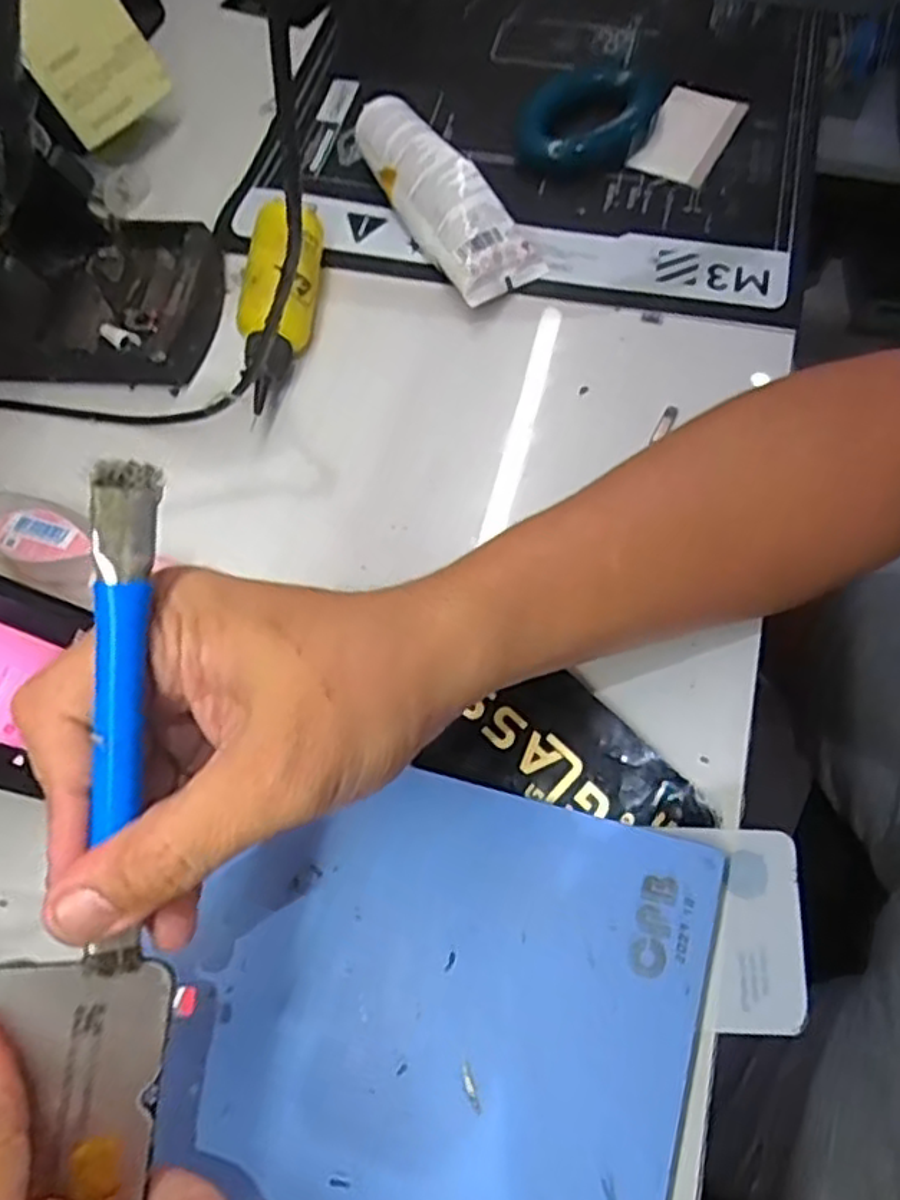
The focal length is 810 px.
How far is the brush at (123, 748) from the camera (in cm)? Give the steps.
Opposite edges: (126, 461), (123, 970)
Actual size across the view ≈ 13.6 cm
Size in pixels = √((126 − 123)² + (970 − 461)²) = 509 px
Distance = focal length × actual size ÷ size in pixels = 810 × 13.6 ÷ 509 = 21.6 cm
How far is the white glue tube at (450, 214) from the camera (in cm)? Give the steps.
Opposite edges: (370, 100), (508, 292)
Actual size across the view ≈ 13.4 cm
Size in pixels = √((508 − 370)² + (292 − 100)²) = 236 px
Distance = focal length × actual size ÷ size in pixels = 810 × 13.4 ÷ 236 = 46.0 cm
